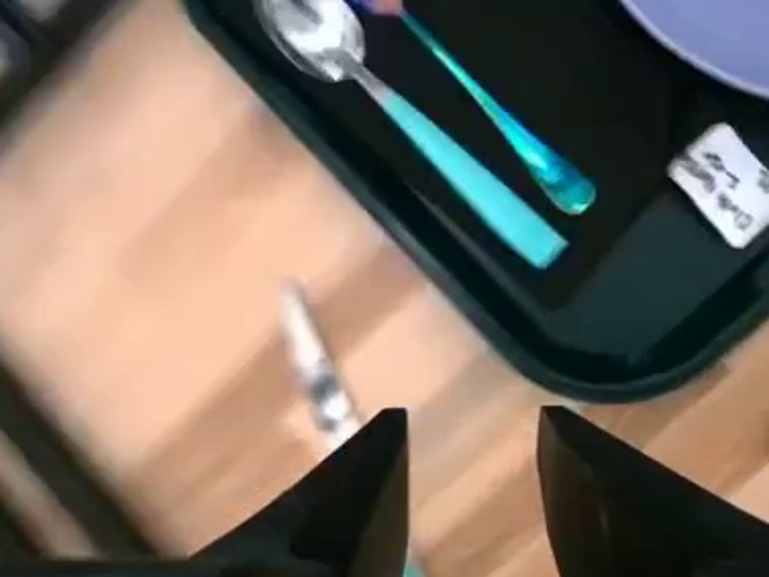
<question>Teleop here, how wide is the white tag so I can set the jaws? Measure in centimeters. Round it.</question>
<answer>Approximately 4 centimeters</answer>
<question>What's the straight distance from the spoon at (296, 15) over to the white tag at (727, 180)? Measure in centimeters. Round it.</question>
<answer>Approximately 23 centimeters</answer>
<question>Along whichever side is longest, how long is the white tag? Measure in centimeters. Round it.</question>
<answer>Approximately 5 centimeters</answer>
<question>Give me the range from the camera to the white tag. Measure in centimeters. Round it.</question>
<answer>Approximately 31 centimeters</answer>
